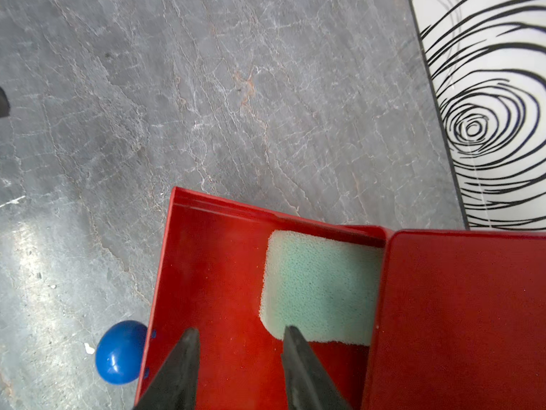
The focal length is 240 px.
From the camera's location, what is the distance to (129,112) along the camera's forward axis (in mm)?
231

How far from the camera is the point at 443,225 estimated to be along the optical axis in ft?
1.292

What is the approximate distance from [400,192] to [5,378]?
0.478m

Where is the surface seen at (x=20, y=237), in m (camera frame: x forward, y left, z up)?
(0.191, 0.232, -0.028)

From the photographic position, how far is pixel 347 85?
13.34 inches

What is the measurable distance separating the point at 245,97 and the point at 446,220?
0.340 meters

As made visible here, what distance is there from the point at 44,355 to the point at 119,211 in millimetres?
138

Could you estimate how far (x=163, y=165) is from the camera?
0.243 meters

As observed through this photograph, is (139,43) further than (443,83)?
No

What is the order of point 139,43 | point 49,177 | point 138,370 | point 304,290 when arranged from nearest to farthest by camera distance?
1. point 138,370
2. point 304,290
3. point 49,177
4. point 139,43

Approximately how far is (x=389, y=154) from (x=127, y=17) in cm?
36.1

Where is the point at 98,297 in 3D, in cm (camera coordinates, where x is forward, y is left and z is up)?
(21.4, 17.1, -8.4)

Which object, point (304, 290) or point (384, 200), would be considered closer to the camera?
point (304, 290)

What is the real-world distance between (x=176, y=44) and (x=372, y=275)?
0.289 m

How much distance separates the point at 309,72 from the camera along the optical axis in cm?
31.8

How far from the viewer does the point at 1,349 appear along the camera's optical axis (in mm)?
183

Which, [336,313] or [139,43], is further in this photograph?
[139,43]

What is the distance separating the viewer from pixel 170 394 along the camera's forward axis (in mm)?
60

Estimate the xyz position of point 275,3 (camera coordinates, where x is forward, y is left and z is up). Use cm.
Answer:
(30.3, -0.1, 23.7)

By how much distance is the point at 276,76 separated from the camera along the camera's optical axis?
29.9 centimetres

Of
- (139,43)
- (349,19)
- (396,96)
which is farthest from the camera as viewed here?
(396,96)

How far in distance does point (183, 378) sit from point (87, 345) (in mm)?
221

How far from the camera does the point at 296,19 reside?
31.3cm
